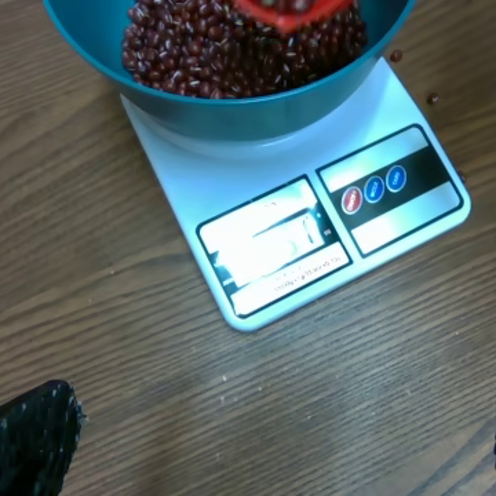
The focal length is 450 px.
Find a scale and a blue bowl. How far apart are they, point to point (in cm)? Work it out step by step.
Scale: pixel (303, 205), depth ≈ 24.5 cm
Blue bowl: pixel (263, 117), depth ≈ 19.3 cm
Offset across the image ≈ 3.8 cm
Depth offset = 24.5 - 19.3 = 5.2 cm
Straight-line distance = √(offset across the image² + depth offset²) = √(3.8² + 5.2²) = 6.4 cm
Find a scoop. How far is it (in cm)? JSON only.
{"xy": [288, 21], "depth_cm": 23.4}
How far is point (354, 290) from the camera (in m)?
0.252
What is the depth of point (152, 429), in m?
0.230
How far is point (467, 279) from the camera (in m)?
0.255
